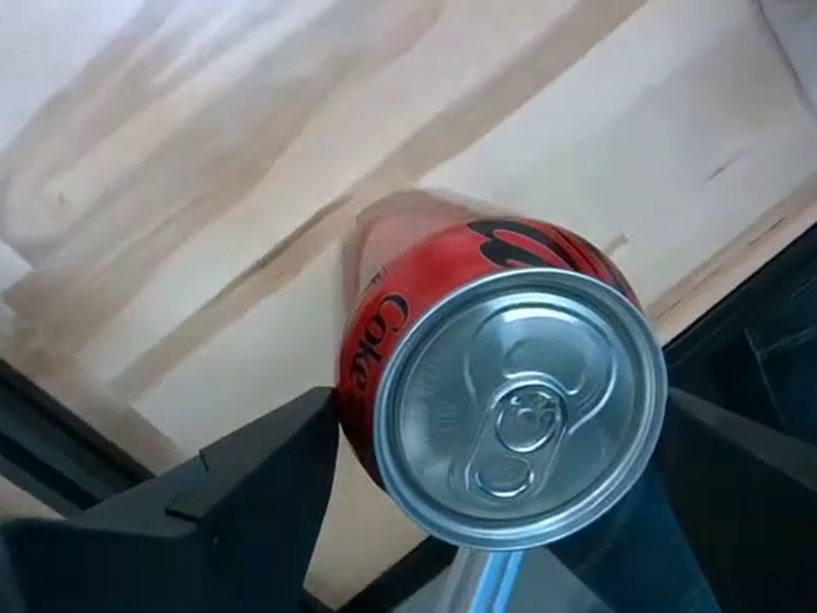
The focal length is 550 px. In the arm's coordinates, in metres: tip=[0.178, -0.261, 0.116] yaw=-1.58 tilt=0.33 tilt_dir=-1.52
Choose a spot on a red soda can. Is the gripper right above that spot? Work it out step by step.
Red soda can: pixel (521, 418)
Spot straight below the gripper: (494, 408)
Gap right in the image ≈ -0.002 m
Gap up in the image ≈ 0.007 m
Image right, in the arm's axes = (cos(yaw), sin(yaw)) = (cos(-1.58), sin(-1.58)) = (-0.009, -1.000)
Image up, in the arm's axes = (-sin(yaw), cos(yaw)) = (1.000, -0.009)
Move = gap right · image right + gap up · image up = -0.002 · (-0.009, -1.000) + 0.007 · (1.000, -0.009) = (0.007, 0.002) m
New position = tip + move = (0.178, -0.261) + (0.007, 0.002) = (0.185, -0.259) m
Distance to move = √(0.007² + 0.002²) = 0.007 m
Lined up (within 0.02 m)? 0.007 < 0.02, so yes
